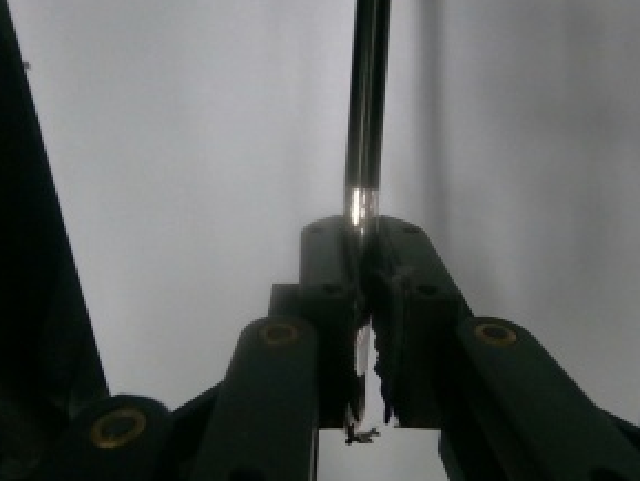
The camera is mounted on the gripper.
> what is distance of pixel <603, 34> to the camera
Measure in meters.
0.148
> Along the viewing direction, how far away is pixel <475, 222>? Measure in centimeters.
16.3
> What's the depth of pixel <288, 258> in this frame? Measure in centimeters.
17.2
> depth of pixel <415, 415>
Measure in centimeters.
7.6
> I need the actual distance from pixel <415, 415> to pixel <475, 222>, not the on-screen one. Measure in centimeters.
10.0
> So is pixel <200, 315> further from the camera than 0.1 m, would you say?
Yes
